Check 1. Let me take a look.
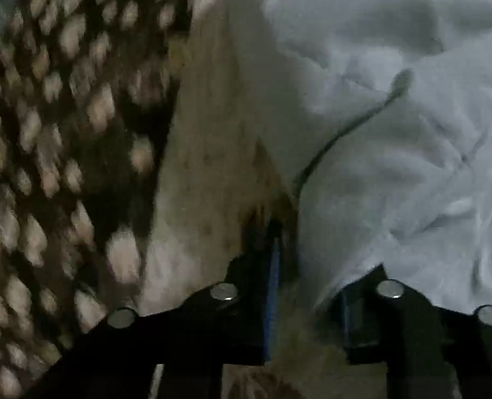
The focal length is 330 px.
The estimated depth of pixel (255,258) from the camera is 4in.
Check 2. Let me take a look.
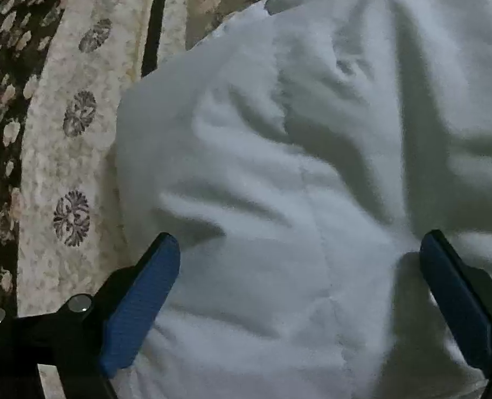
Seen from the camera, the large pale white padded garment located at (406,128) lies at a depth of 4in.
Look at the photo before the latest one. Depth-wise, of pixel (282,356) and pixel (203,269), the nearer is pixel (282,356).
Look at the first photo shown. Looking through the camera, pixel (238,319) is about 3in away.
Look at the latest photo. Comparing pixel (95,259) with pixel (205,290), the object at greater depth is pixel (95,259).
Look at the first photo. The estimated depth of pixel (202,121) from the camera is 8in.
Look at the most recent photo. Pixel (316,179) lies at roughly 5in from the camera.
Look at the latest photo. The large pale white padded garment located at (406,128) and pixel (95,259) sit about 9in from each other.
